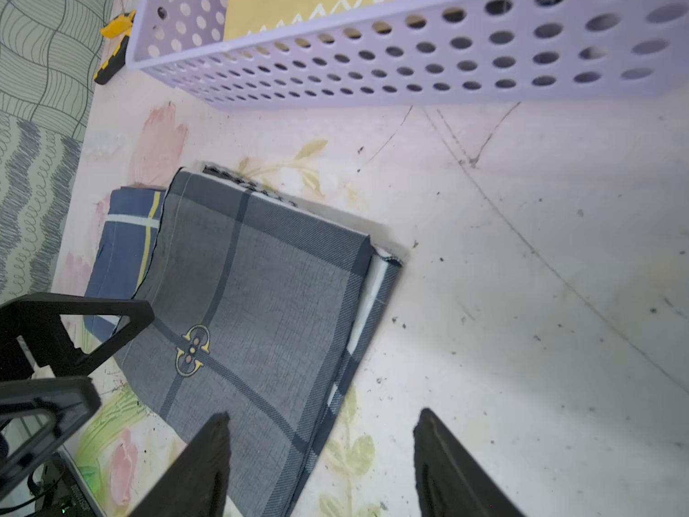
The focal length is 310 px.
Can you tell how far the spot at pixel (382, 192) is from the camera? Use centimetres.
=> From the viewpoint of this photo, the spot at pixel (382, 192) is 20.0 centimetres away.
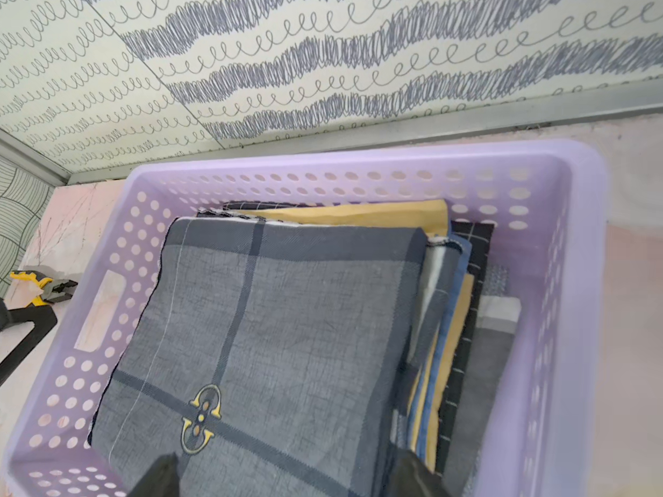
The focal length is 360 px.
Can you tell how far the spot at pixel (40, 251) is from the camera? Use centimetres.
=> From the viewpoint of this photo, the spot at pixel (40, 251) is 49.7 centimetres away.
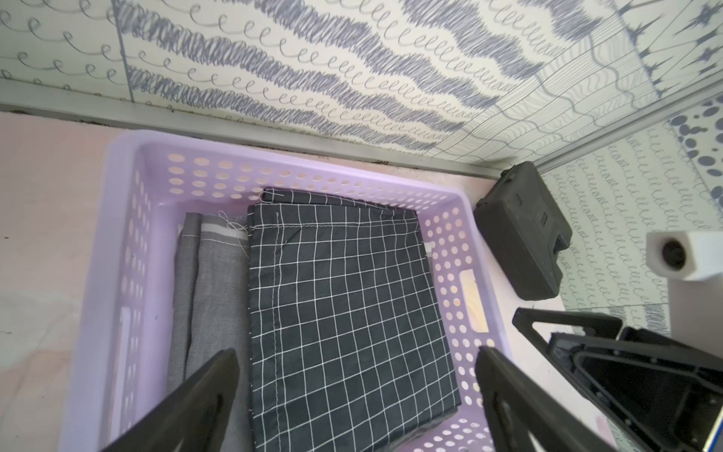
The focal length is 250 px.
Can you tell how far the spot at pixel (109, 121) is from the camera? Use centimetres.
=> From the viewpoint of this photo, the spot at pixel (109, 121) is 21.8 centimetres away.
